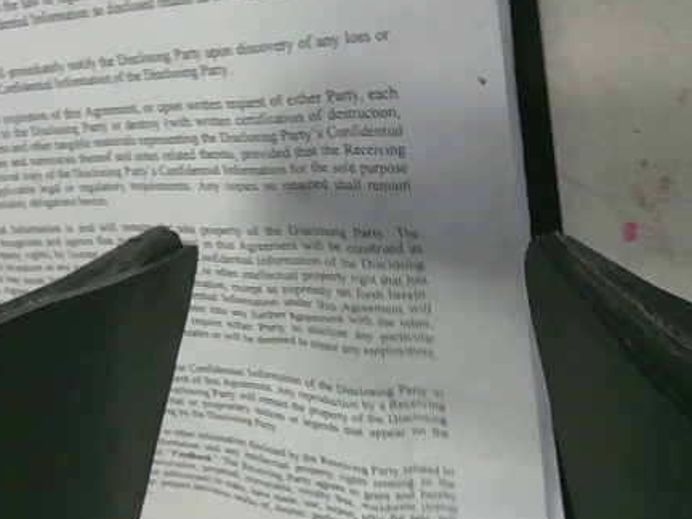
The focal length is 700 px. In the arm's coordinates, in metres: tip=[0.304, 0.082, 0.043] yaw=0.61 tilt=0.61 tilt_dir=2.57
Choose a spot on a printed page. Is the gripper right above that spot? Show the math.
Printed page: at (223, 48)
Where the gripper would land: (388, 192)
Gap right in the image ~ -0.044 m
Gap up in the image ~ 0.035 m
Image right, in the arm's axes = (cos(yaw), sin(yaw)) = (cos(0.61), sin(0.61)) = (0.820, 0.573)
Image up, in the arm's axes = (-sin(yaw), cos(yaw)) = (-0.573, 0.820)
Move = gap right * image right + gap up * image up = -0.044 * (0.820, 0.573) + 0.035 * (-0.573, 0.820) = (-0.056, 0.003) m
Goal = tip + move = (0.304, 0.082) + (-0.056, 0.003) = (0.248, 0.085) m
Distance to move = sqrt((-0.056)**2 + 0.003**2) = 0.056 m
Lined up (within 0.02 m)? 0.056 >= 0.02, so no
